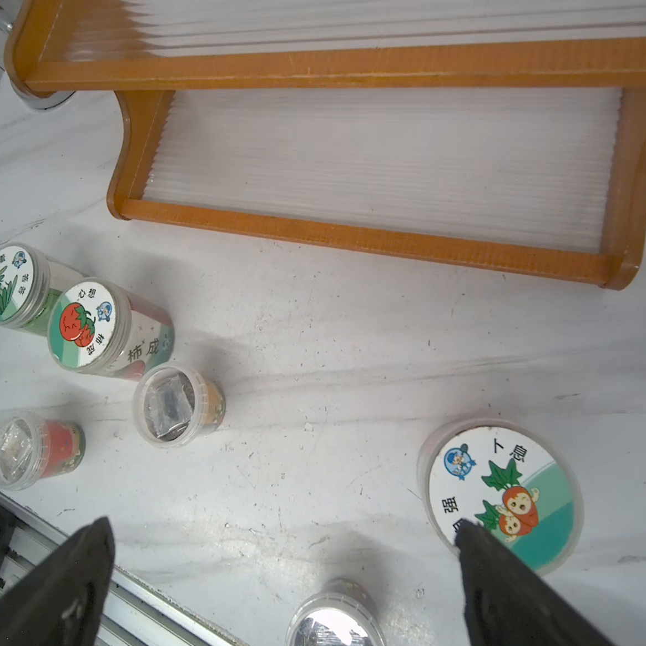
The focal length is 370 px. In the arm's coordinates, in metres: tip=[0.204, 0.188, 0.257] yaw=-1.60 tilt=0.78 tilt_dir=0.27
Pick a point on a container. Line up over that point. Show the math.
Container: pixel (110, 336)
Where the gripper would land: (363, 475)
Error right in the image ≈ -0.205 m
Error up in the image ≈ 0.107 m
Image right, in the arm's axes = (cos(yaw), sin(yaw)) = (cos(-1.60), sin(-1.60)) = (-0.029, -1.000)
Image up, in the arm's axes = (-sin(yaw), cos(yaw)) = (1.000, -0.029)
Move = error right × image right + error up × image up = -0.205 × (-0.029, -1.000) + 0.107 × (1.000, -0.029) = (0.113, 0.202) m
New position = tip + move = (0.204, 0.188) + (0.113, 0.202) = (0.317, 0.390) m
Distance to move = √(0.113² + 0.202²) = 0.231 m
Lined up to begin with (within 0.02 m)? 0.231 ≥ 0.02, so no
